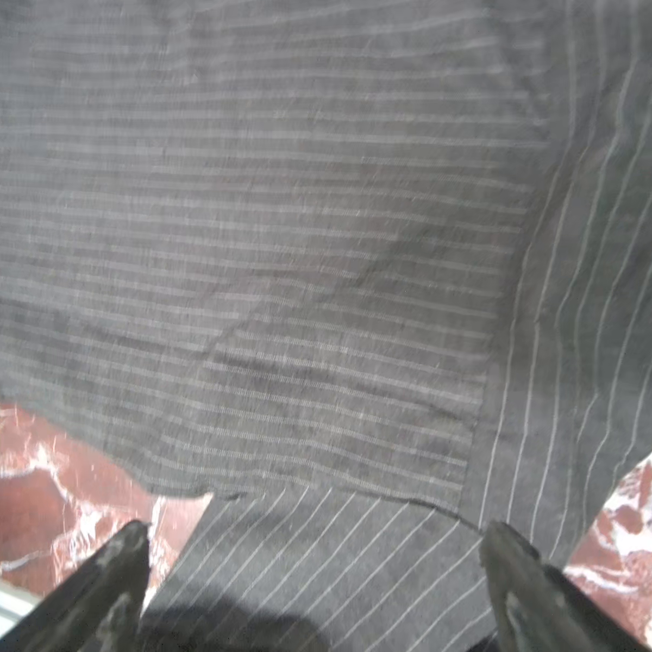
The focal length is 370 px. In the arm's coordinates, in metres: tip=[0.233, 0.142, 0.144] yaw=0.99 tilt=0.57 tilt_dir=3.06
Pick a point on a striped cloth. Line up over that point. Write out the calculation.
Striped cloth: at (388, 250)
Going straight down, the gripper lands at: (371, 423)
Error right in the image ~ 0.010 m
Error up in the image ~ 0.098 m
Image right, in the arm's axes = (cos(yaw), sin(yaw)) = (cos(0.99), sin(0.99)) = (0.549, 0.836)
Image up, in the arm's axes = (-sin(yaw), cos(yaw)) = (-0.836, 0.549)
Move = error right * image right + error up * image up = 0.010 * (0.549, 0.836) + 0.098 * (-0.836, 0.549) = (-0.076, 0.062) m
Target = tip + move = (0.233, 0.142) + (-0.076, 0.062) = (0.157, 0.204) m
Distance to move = sqrt((-0.076)**2 + 0.062**2) = 0.098 m
Lined up already (within 0.02 m)? 0.098 >= 0.02, so no
